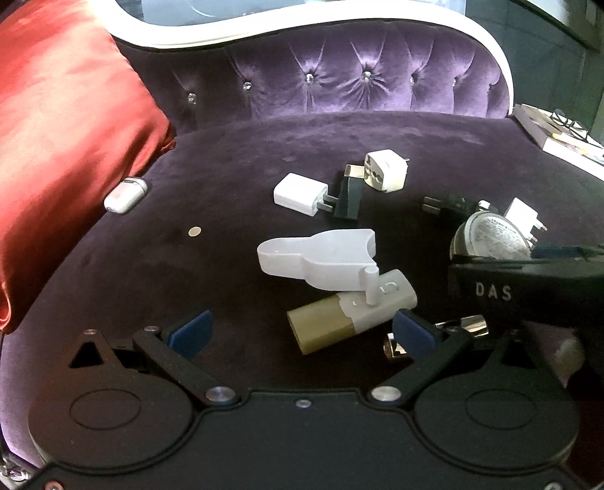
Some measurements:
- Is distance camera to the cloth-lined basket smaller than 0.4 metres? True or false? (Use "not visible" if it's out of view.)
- not visible
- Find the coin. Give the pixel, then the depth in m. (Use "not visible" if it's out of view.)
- (x=194, y=231), 0.24 metres
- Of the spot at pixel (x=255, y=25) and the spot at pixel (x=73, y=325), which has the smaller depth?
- the spot at pixel (x=73, y=325)
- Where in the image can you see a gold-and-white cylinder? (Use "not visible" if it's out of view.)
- (x=339, y=323)
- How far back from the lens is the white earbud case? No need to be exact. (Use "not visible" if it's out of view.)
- 0.26 metres
